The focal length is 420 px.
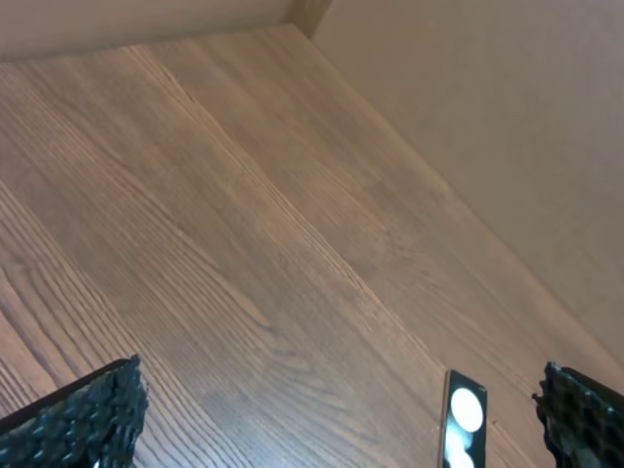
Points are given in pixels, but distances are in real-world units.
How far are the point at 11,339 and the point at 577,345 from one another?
0.884 m

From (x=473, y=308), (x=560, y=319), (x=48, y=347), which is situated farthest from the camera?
(x=560, y=319)

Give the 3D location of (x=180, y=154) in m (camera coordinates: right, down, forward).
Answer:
(-0.177, -0.108, 0.586)

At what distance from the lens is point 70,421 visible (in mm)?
76

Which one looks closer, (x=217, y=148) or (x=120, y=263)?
(x=120, y=263)

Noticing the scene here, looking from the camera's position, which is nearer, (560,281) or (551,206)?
(551,206)

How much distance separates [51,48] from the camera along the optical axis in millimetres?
573

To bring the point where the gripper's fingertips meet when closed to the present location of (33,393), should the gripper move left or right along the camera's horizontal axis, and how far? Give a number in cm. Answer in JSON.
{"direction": "left", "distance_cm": 24.3}

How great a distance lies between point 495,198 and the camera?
82.7 centimetres

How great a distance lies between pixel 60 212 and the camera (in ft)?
1.544

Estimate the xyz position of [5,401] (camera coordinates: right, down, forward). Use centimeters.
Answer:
(-25.1, 13.8, 36.6)

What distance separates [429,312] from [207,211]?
36.1 centimetres

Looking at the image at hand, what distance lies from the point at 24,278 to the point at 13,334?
0.055 m

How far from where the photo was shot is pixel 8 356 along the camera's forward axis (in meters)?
0.383

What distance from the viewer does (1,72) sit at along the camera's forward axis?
1.744ft

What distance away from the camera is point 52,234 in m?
0.455

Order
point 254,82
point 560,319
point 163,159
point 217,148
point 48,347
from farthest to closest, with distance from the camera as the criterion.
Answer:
point 560,319 → point 254,82 → point 217,148 → point 163,159 → point 48,347

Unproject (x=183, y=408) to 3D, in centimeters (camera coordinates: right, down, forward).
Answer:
(-12.4, 17.0, 42.1)

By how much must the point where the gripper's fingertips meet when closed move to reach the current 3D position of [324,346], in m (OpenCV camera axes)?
(0.009, 0.106, 0.433)

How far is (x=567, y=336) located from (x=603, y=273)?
140 millimetres

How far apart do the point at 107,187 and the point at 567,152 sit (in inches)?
28.70

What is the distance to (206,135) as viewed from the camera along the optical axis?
0.627 metres

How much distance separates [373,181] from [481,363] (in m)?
0.353

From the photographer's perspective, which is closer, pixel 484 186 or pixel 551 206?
pixel 551 206

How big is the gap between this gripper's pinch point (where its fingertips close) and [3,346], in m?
0.404

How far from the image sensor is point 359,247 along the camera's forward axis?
649 mm

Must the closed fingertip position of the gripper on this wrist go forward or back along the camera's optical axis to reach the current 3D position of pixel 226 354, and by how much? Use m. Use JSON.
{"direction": "forward", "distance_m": 0.374}
